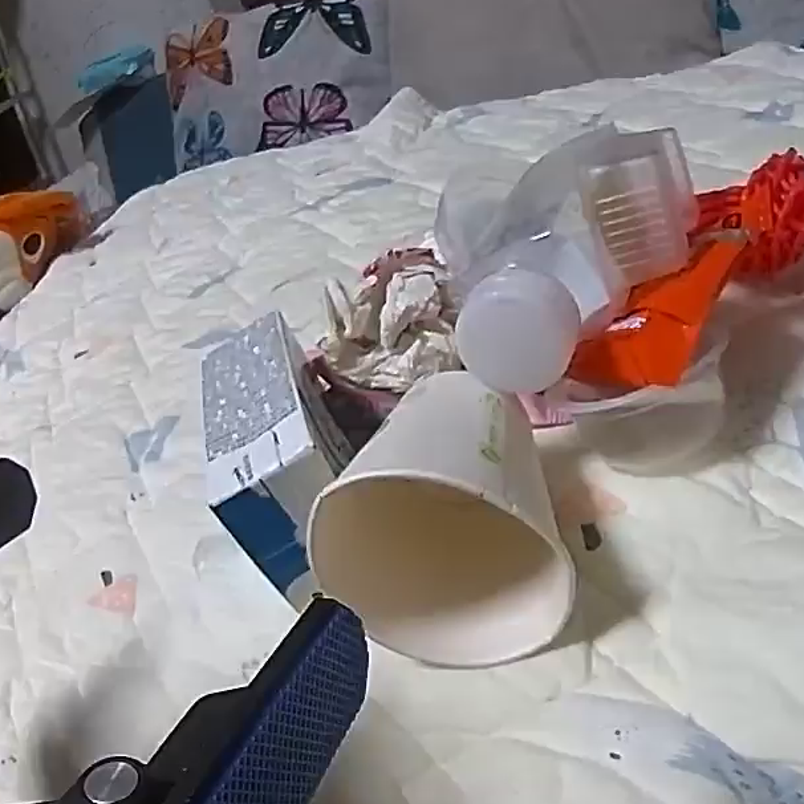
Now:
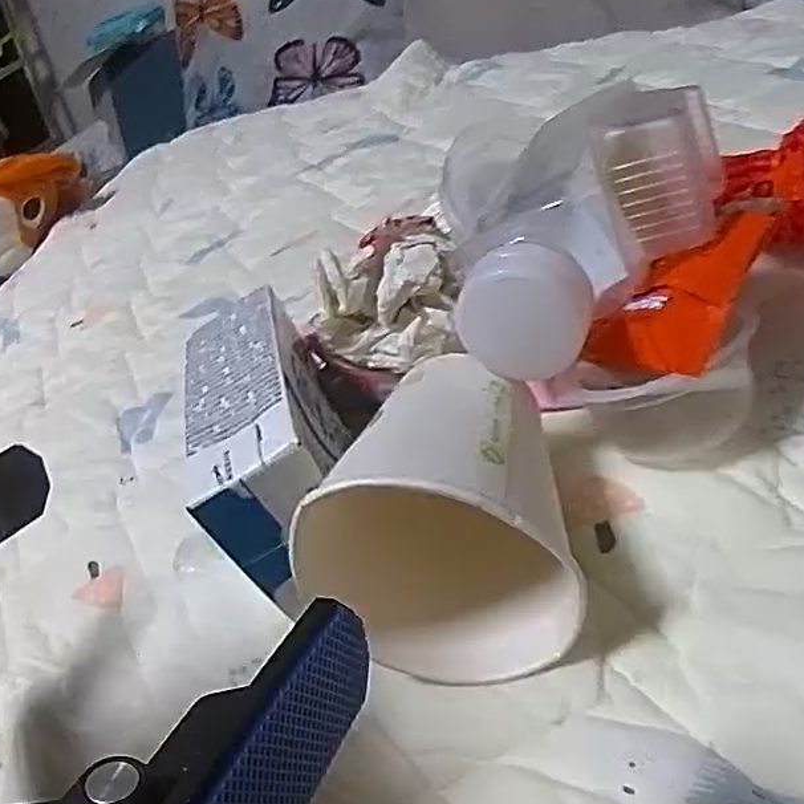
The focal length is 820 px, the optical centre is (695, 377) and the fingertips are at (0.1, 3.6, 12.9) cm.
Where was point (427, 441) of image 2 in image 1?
[429, 445]
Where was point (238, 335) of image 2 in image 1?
[252, 354]
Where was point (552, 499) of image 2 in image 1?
[544, 500]
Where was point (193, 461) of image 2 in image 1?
[213, 466]
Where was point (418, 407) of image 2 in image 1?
[420, 419]
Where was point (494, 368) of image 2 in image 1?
[489, 382]
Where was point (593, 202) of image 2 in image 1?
[579, 235]
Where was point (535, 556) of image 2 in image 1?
[530, 547]
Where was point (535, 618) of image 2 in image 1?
[528, 607]
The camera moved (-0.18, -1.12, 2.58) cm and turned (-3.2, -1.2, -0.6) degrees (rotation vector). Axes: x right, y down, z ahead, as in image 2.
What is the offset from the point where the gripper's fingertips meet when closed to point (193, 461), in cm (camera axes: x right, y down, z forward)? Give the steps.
Match in image 1: (213, 466)
Lens distortion: significant, but it mostly cancels in the depth
With the camera's turn undone = (213, 466) rotated by (3.2, 1.2, 0.6) degrees = (237, 414)
Disparity in y = 414 − 461 = -47 px
Pixels from centre = 414 − 377 = 37 px
Depth = (focal length × move down − pixels from centre × move ahead) ÷ disparity = (820 × (-1.12) − 37 × 2.58) ÷ (-47) = (-918.4 − 95.46) ÷ (-47) = -1013.86 ÷ (-47) = 21.6 cm
Right of the camera ≈ -15.4 cm
Down from the camera ≈ 2.6 cm
From the fingertips = (right, down, depth) − fingertips = (-15.4, 2.6, 21.6) − (0.1, 3.6, 12.9) = (-15.5, -1.0, 8.7) cm
Between the fingers? no
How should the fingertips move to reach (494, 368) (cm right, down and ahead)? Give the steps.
Match in image 1: (489, 382)
Lens distortion: small
With the camera's turn undone = (489, 382) rotated by (3.2, 1.2, 0.6) degrees = (507, 334)
Disparity in y = 334 − 368 = -34 px
Pixels from centre = 334 − 377 = -43 px
Depth = (focal length × move down − pixels from centre × move ahead) ÷ disparity = (820 × (-1.12) − (-43) × 2.58) ÷ (-34) = (-918.4 − (-110.94)) ÷ (-34) = -807.46 ÷ (-34) = 23.7 cm
Right of the camera = (x − centre x) × depth ÷ focal length = (494 − 695) × 23.7 ÷ 820 = -5.8 cm
Down from the camera = (y − centre y) × depth ÷ focal length = (368 − 377) × 23.7 ÷ 820 = -0.3 cm
From the fingertips = (right, down, depth) − fingertips = (-5.8, -0.3, 23.7) − (0.1, 3.6, 12.9) = (-5.9, -3.9, 10.8) cm
Between the fingers? no
